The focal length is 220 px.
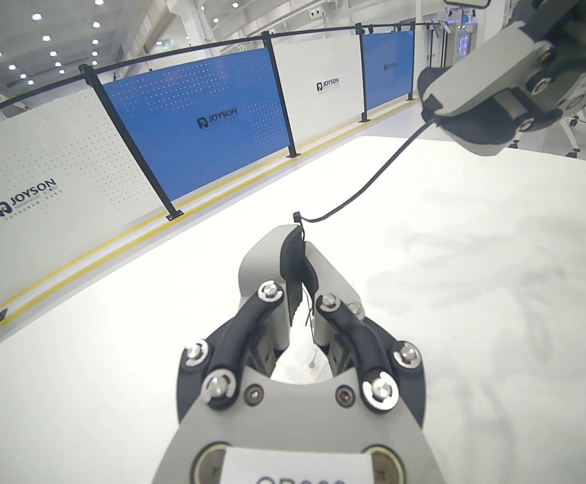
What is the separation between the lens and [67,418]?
0.635 feet

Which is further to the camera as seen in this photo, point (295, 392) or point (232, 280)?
point (232, 280)

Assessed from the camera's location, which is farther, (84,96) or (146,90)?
(146,90)

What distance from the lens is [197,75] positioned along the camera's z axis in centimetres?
164.3

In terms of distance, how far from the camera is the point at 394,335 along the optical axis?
205 millimetres

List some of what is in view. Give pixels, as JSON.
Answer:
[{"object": "strap", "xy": [364, 186]}]

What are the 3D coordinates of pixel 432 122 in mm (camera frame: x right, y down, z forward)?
(68, -60, 107)

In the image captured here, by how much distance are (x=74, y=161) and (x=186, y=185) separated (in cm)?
74.5

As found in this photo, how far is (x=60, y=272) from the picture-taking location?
150.4 cm

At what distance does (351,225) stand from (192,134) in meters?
1.933

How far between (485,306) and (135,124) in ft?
6.844

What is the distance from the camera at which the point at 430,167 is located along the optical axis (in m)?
0.439

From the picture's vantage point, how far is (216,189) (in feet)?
6.985

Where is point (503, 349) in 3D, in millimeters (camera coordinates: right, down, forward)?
(175, 91, 172)

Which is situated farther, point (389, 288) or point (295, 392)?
point (389, 288)

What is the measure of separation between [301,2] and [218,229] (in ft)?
17.311

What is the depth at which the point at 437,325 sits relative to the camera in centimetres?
20.2

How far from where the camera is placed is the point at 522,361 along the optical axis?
16.1 cm
